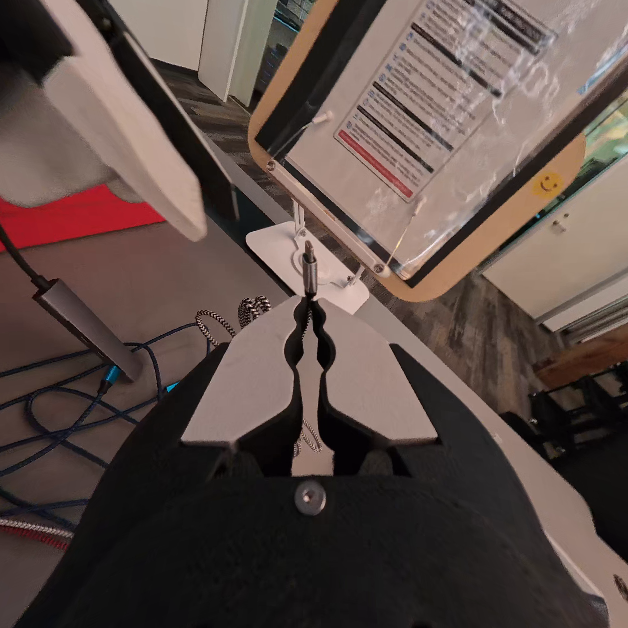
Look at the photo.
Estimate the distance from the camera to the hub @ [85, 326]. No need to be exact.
approx. 0.20m
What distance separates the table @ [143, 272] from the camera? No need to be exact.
approx. 0.32m
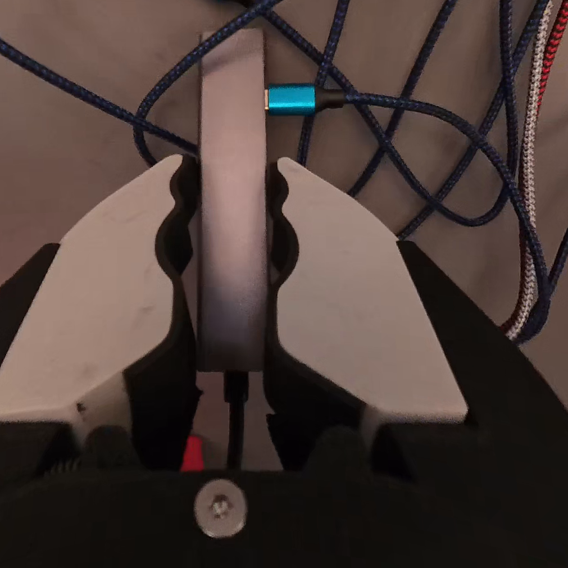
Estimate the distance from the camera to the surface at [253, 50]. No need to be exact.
approx. 0.13m
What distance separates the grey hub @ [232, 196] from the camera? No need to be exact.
approx. 0.13m
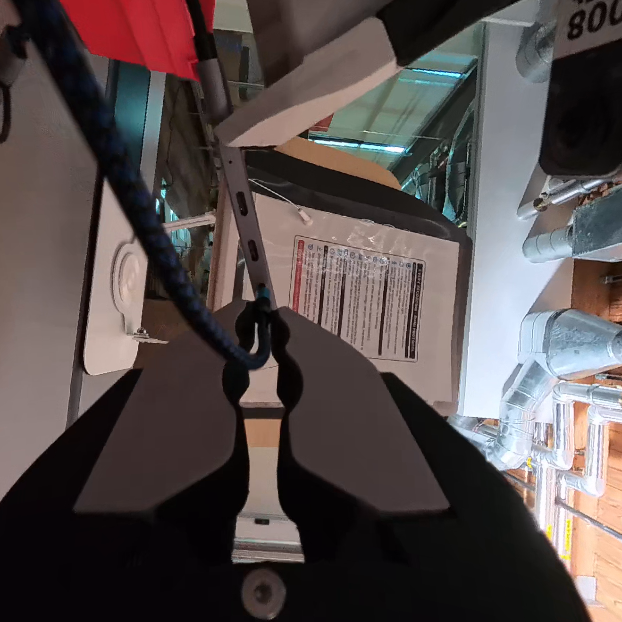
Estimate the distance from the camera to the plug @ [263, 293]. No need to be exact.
approx. 0.14m
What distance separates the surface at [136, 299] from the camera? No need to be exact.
approx. 0.48m
